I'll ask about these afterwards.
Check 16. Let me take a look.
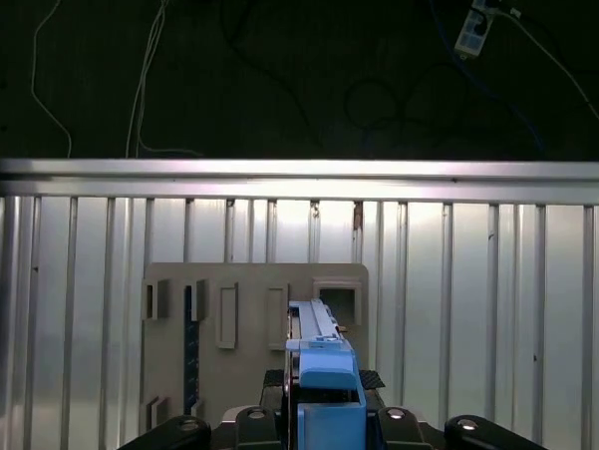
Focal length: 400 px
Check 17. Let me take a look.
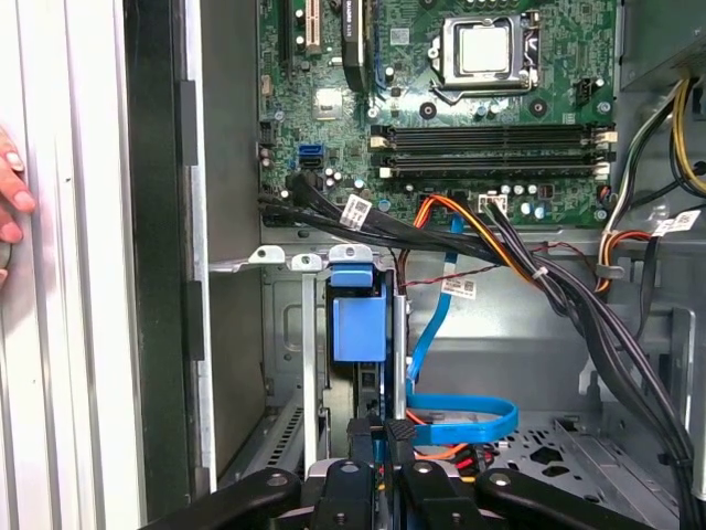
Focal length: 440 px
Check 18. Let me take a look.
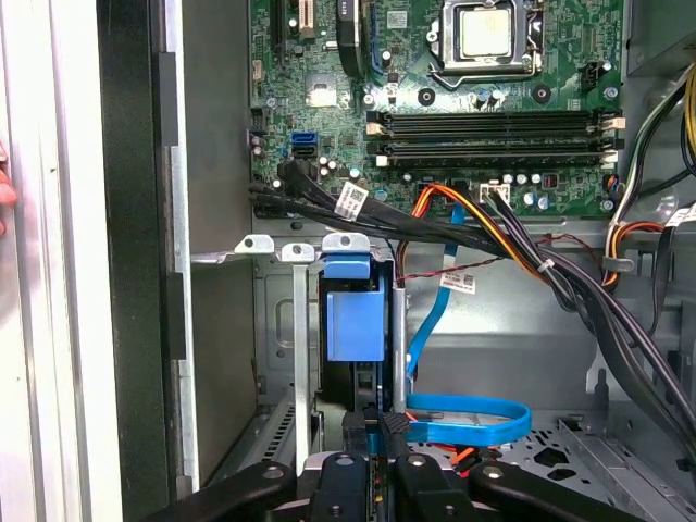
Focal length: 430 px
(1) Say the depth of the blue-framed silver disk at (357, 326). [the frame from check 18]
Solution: 0.161 m.
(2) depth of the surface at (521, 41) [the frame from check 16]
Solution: 1.183 m.
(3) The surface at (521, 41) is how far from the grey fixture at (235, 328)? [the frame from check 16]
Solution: 1.268 m.
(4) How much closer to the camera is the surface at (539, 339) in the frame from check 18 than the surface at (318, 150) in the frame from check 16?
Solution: 0.909 m.
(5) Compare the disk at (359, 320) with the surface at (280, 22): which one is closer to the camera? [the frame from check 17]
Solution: The disk at (359, 320).
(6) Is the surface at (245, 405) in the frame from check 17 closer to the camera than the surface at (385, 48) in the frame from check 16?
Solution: Yes.
